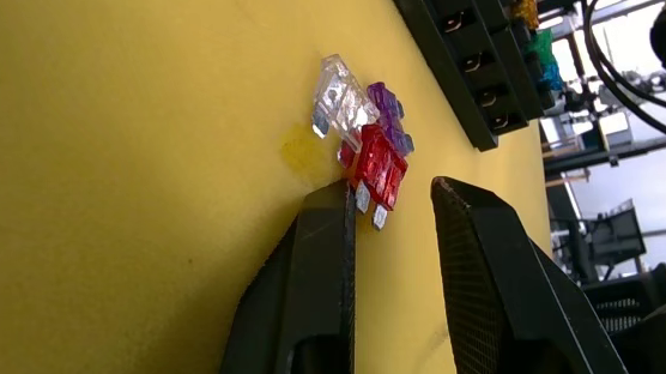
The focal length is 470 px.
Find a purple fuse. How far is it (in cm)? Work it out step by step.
Pixel: (392, 113)
Edge pixels: (378, 82), (404, 155)
Apparent span = sqrt((404 - 378)^2 + (155 - 82)^2) = 77 px
Actual span: about 2.0 cm
Depth = focal length * actual span / apparent span = 470 * 2.0 / 77 = 12.2 cm
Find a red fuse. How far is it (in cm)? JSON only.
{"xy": [381, 169], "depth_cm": 10.6}
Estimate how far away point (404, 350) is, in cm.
9.8
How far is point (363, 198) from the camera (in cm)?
10.0
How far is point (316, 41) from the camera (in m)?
0.102
